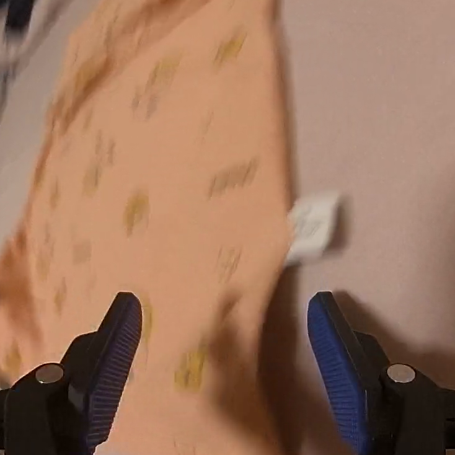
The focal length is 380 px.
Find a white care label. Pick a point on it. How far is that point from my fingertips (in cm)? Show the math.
Where the fingertips would meet: pixel (230, 308), depth ≈ 12.9 cm
White care label: pixel (312, 227), depth ≈ 13.0 cm
Ahead = object depth - fingertip depth = 13.0 - 12.9 = 0.1 cm
Right of the fingertips ≈ 2.8 cm
Down from the fingertips ≈ -2.8 cm
Distance = √(ahead² + right² + down²) = √(0.1² + 2.8² + (-2.8)²) = 4.0 cm
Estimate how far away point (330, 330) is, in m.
0.09
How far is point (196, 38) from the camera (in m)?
0.23
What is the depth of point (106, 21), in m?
0.38
